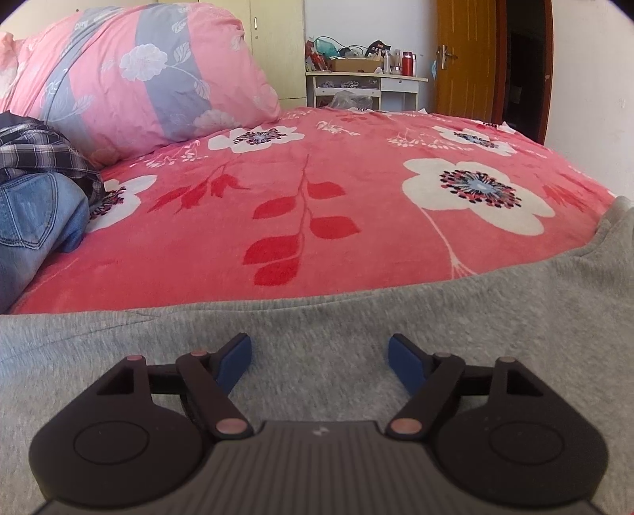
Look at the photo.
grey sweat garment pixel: 317,329
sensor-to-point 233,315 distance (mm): 163
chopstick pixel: not in this picture
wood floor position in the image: wood floor not visible
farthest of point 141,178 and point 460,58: point 460,58
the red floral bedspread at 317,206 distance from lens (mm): 326
